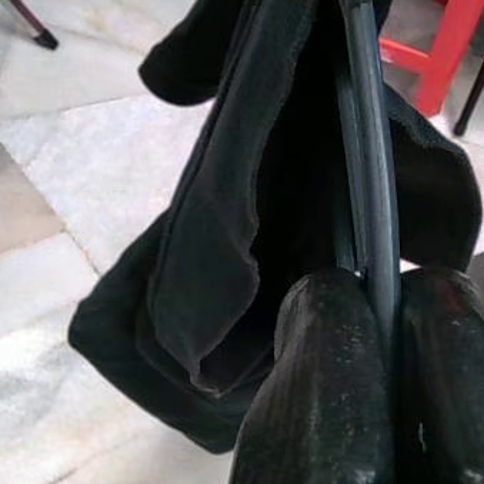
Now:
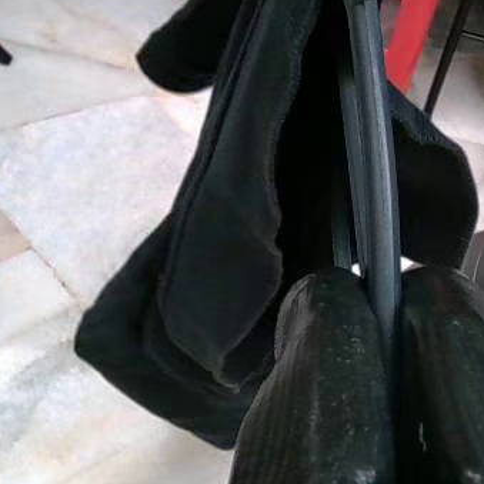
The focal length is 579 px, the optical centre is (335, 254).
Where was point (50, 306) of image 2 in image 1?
[81, 288]
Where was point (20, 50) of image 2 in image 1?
[67, 36]
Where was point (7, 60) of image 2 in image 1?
[54, 45]
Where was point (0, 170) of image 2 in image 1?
[40, 152]
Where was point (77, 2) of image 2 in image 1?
out of view
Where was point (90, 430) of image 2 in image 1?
[112, 413]
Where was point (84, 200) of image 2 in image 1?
[120, 187]
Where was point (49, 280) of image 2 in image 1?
[81, 263]
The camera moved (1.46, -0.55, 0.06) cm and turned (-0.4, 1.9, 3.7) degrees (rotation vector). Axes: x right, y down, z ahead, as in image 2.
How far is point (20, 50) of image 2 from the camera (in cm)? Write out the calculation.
Match in image 1: (67, 36)
Lens distortion: small
Corrected for the turn = (67, 36) rotated by (0.4, -1.9, -3.7) degrees = (29, 46)
Disparity in x = 29 − 20 = 9 px, too small to triangulate
Depth ≈ 101.5 cm
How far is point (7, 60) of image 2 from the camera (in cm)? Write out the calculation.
Match in image 1: (54, 45)
Lens distortion: small
Corrected for the turn = (54, 45) rotated by (0.4, -1.9, -3.7) degrees = (16, 56)
Disparity in x = 16 − 7 = 9 px, too small to triangulate
Depth ≈ 99.9 cm
